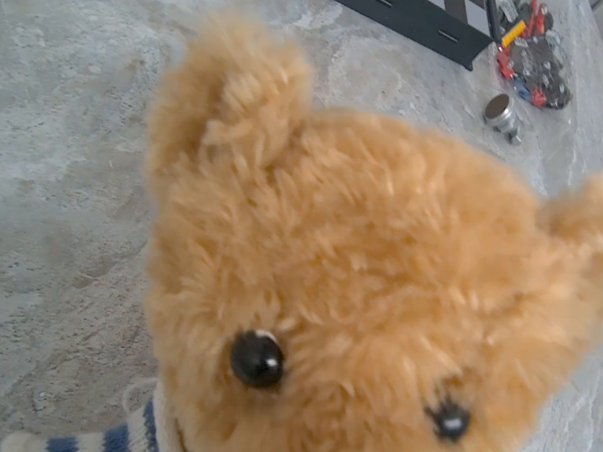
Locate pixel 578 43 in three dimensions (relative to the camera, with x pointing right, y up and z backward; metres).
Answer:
(0.379, 0.228, -0.592)

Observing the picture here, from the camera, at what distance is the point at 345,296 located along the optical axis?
90 millimetres

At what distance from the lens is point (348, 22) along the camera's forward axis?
38.1 centimetres

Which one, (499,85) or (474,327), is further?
(499,85)

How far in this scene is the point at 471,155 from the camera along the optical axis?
0.099 metres

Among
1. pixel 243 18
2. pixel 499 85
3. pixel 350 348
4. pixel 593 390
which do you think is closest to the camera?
pixel 350 348

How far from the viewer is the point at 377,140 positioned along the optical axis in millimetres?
97

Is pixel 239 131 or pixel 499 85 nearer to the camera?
pixel 239 131

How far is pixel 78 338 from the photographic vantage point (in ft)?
0.687

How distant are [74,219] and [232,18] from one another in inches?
6.82

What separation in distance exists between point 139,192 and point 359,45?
0.729 feet

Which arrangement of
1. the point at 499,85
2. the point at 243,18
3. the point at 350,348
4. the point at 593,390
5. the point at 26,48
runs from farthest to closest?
the point at 499,85 → the point at 593,390 → the point at 243,18 → the point at 26,48 → the point at 350,348

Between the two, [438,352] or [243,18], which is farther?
[243,18]

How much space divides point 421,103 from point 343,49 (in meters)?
0.081

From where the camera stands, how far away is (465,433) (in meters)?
0.088

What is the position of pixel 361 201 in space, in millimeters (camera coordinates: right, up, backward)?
(13, 4, -94)

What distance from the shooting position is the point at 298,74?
101mm

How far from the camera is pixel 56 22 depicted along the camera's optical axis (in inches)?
10.50

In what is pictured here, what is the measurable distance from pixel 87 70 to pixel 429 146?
0.748 ft

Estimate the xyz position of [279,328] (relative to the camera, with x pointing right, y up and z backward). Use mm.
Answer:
(-4, -21, -91)

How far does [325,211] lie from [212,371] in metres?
0.041

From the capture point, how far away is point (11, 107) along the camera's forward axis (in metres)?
0.238

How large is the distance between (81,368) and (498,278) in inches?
7.56
